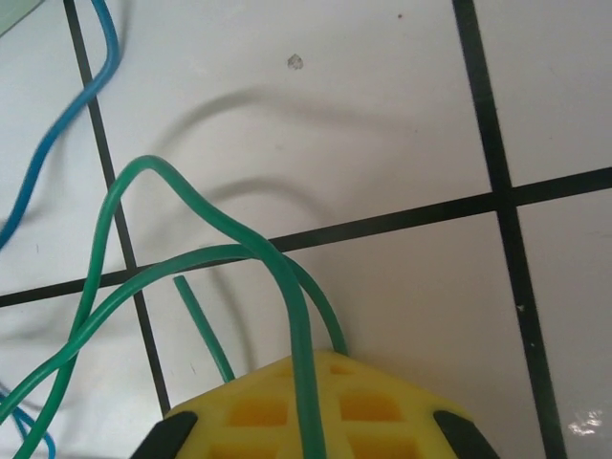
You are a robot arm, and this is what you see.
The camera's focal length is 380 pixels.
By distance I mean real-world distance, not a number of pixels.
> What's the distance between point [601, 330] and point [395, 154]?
Roughly 5.4 centimetres.
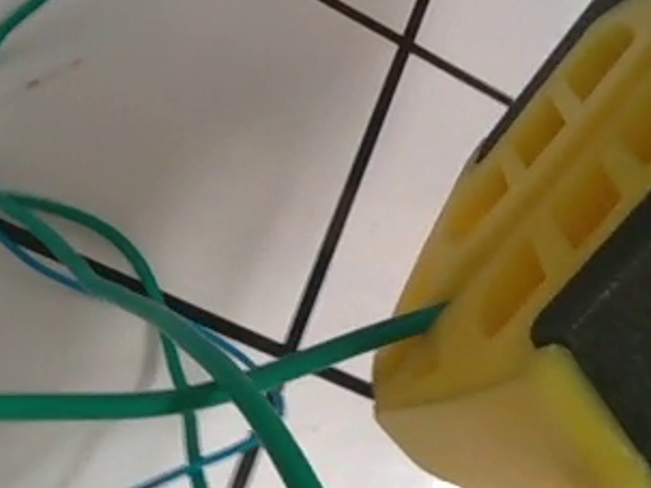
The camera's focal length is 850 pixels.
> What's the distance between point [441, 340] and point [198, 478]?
Roughly 10.7 centimetres.
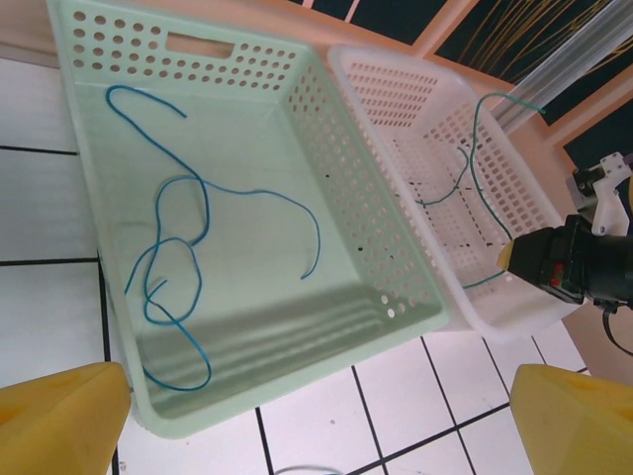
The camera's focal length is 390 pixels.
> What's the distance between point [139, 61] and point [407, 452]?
Roughly 43.3 centimetres.
